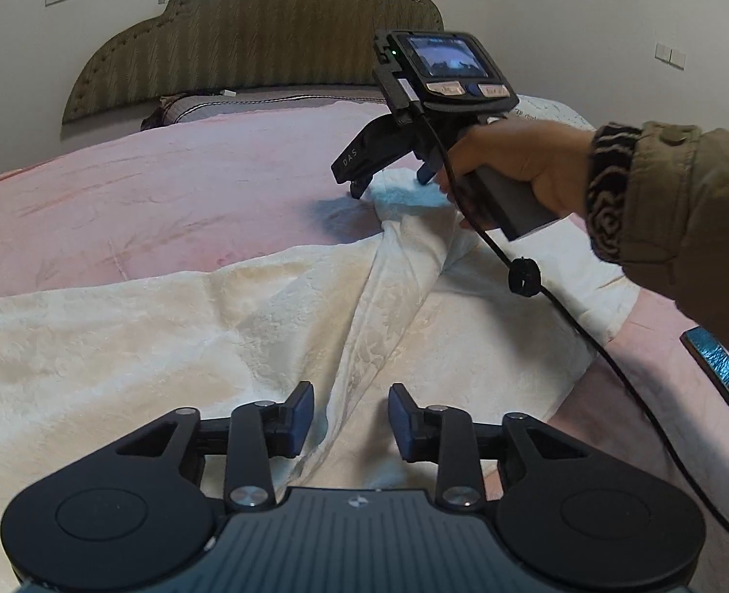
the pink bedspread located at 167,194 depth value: 302 millimeters
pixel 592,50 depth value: 1251 millimeters
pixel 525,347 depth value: 196 millimeters
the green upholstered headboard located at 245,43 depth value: 1078 millimeters
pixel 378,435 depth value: 142 millimeters
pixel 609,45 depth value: 1168 millimeters
